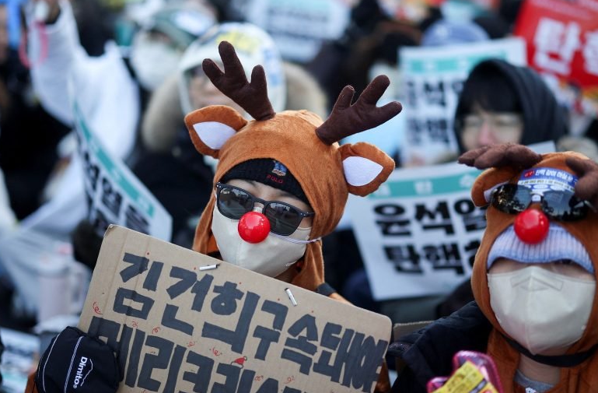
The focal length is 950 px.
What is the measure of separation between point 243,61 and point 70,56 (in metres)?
1.90

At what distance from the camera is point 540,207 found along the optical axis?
7.45ft

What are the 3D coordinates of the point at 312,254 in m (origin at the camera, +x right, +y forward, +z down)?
(0.04, 2.81, 0.17)

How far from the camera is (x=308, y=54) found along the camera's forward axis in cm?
857

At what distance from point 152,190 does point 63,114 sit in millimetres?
2178

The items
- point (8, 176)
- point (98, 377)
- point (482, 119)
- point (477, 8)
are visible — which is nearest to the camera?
point (98, 377)

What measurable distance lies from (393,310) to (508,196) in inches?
63.5

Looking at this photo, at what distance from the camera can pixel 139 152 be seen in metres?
5.69

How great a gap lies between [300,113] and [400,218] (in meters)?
1.11

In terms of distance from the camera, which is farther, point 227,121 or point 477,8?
point 477,8

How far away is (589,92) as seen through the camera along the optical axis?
619cm

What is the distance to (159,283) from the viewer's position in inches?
100

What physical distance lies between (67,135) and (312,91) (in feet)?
9.44

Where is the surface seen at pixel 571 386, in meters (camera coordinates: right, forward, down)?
(0.69, 2.35, 0.48)

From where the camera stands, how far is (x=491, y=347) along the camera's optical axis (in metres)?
2.46

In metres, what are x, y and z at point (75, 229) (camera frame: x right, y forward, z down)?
(-0.98, 4.20, 0.15)

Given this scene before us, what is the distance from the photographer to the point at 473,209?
3732 millimetres

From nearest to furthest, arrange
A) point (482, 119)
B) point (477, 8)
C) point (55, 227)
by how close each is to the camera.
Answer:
point (482, 119) → point (55, 227) → point (477, 8)

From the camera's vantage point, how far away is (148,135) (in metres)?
4.59

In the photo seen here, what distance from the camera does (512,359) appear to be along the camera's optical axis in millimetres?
2421

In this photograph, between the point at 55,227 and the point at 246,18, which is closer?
the point at 55,227

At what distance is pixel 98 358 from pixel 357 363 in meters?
0.67

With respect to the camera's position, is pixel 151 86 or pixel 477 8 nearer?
pixel 151 86
